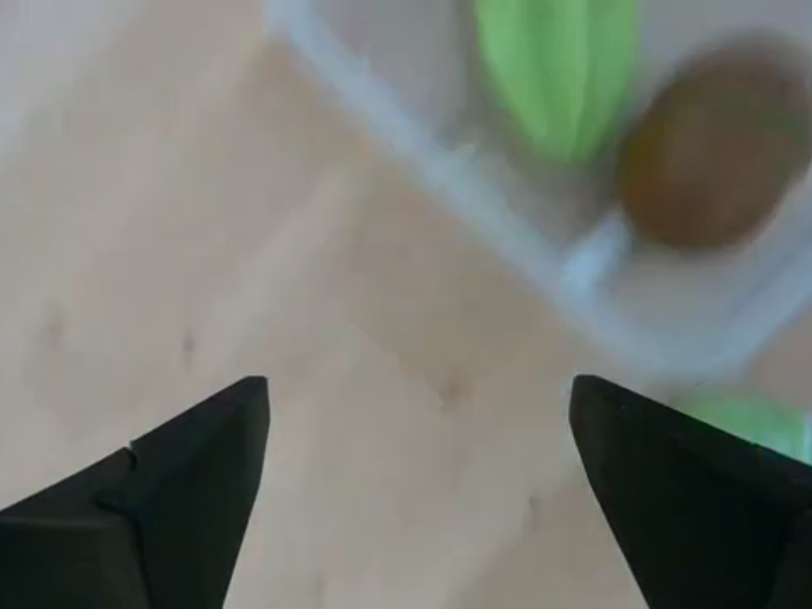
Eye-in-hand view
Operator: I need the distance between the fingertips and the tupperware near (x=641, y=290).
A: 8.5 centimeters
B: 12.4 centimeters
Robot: B: 12.4 centimeters
